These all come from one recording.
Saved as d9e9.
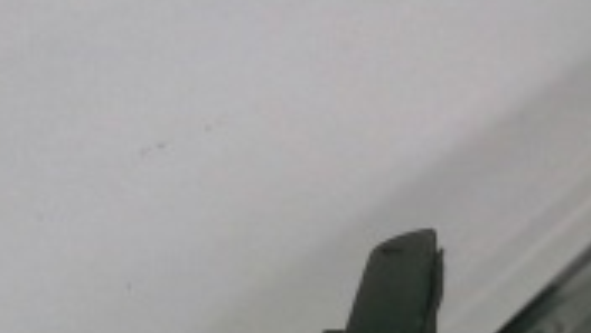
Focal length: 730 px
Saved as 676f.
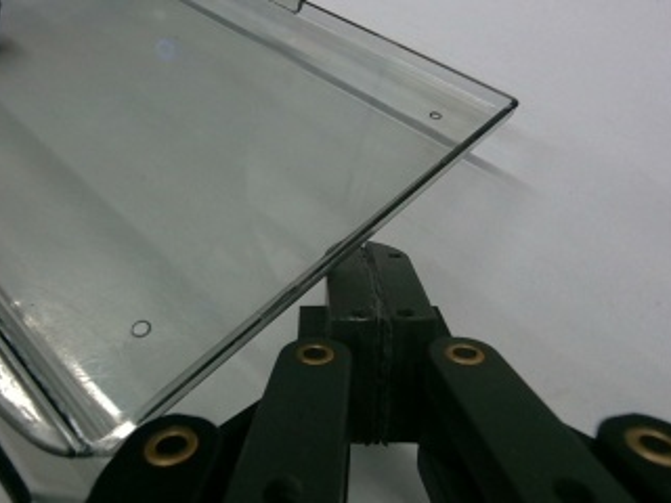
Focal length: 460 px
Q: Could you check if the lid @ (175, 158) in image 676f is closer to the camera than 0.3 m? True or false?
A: true
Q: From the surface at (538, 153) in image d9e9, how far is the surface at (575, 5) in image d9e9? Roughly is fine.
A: 0.08 m
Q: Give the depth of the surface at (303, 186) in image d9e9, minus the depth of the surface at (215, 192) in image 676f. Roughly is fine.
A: 0.09 m
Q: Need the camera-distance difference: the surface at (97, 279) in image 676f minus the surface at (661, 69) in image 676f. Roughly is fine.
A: -0.04 m
